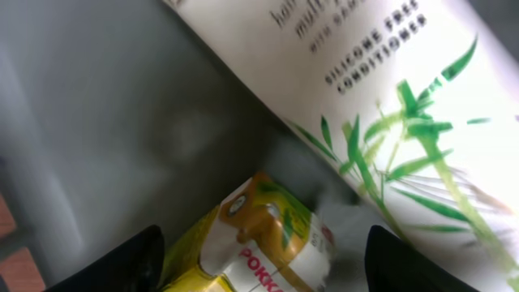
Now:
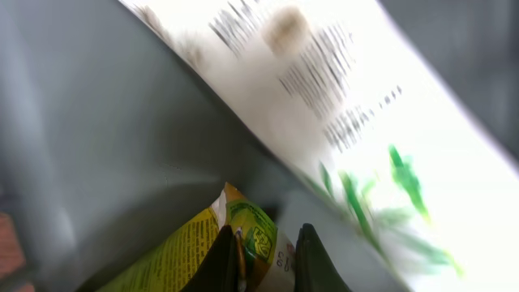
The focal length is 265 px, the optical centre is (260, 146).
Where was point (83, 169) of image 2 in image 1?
[67, 127]
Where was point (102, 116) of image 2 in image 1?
[79, 65]
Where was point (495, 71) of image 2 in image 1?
out of view
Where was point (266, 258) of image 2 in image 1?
on the gripper
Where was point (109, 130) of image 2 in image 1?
[88, 82]
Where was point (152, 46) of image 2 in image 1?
out of view
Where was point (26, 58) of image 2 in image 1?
out of view
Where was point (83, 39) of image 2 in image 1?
out of view
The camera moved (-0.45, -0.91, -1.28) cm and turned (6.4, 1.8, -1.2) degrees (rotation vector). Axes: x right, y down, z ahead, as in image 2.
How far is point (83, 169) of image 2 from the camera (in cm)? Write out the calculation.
In image 1: (67, 127)
Lens distortion: small
Without the rotation = (67, 127) rotated by (-6.4, -1.8, 1.2) degrees = (55, 152)
Shift in x = 55 − 83 = -28 px
Pixels from centre = 55 − 260 = -205 px
Depth = (focal length × move right − pixels from centre × move ahead) / shift = (265 × (-0.45) − (-205) × (-1.28)) / (-28) = (-119.25 − 262.4) / (-28) = -381.65 / (-28) = 13.6 cm
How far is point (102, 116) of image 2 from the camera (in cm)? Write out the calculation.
In image 1: (79, 65)
Lens distortion: small
Without the rotation = (79, 65) rotated by (-6.4, -1.8, 1.2) degrees = (73, 91)
Shift in x = 73 − 102 = -29 px
Pixels from centre = 73 − 260 = -187 px
Depth = (focal length × move right − pixels from centre × move ahead) / shift = (265 × (-0.45) − (-187) × (-1.28)) / (-29) = (-119.25 − 239.36) / (-29) = -358.61 / (-29) = 12.4 cm
